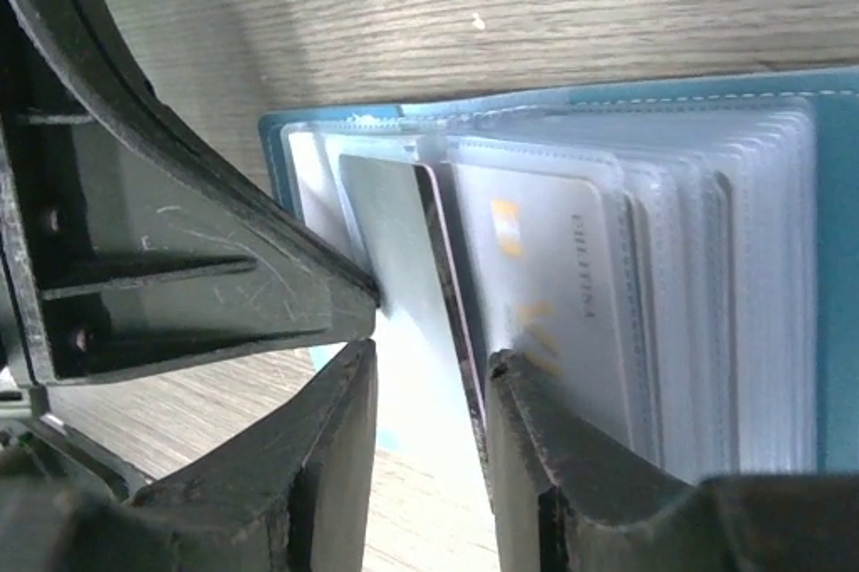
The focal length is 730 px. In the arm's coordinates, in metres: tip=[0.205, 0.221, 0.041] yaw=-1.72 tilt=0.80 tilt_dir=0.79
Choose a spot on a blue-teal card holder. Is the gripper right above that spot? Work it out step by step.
Blue-teal card holder: pixel (849, 252)
Spot straight below the gripper: (460, 345)
Offset right in the image: about 0.066 m
Offset up in the image: about 0.034 m
Image right, in the arm's axes = (cos(yaw), sin(yaw)) = (cos(-1.72), sin(-1.72)) = (-0.149, -0.989)
Image up, in the arm's axes = (-sin(yaw), cos(yaw)) = (0.989, -0.149)
Move = offset right * image right + offset up * image up = 0.066 * (-0.149, -0.989) + 0.034 * (0.989, -0.149) = (0.024, -0.070) m
Target = tip + move = (0.205, 0.221) + (0.024, -0.070) = (0.229, 0.151) m
Length of the move = sqrt(0.024^2 + (-0.070)^2) = 0.074 m
Lined up (within 0.02 m)? 0.074 >= 0.02, so no
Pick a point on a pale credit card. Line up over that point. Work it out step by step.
Pale credit card: pixel (396, 252)
Spot straight below the gripper: (460, 345)
Offset right in the image: about -0.022 m
Offset up in the image: about 0.014 m
Image right, in the arm's axes = (cos(yaw), sin(yaw)) = (cos(-1.72), sin(-1.72)) = (-0.149, -0.989)
Image up, in the arm's axes = (-sin(yaw), cos(yaw)) = (0.989, -0.149)
Move = offset right * image right + offset up * image up = -0.022 * (-0.149, -0.989) + 0.014 * (0.989, -0.149) = (0.017, 0.020) m
Target = tip + move = (0.205, 0.221) + (0.017, 0.020) = (0.222, 0.241) m
Length of the move = sqrt(0.017^2 + 0.020^2) = 0.026 m
Lined up before moving (within 0.02 m)? 0.026 >= 0.02, so no
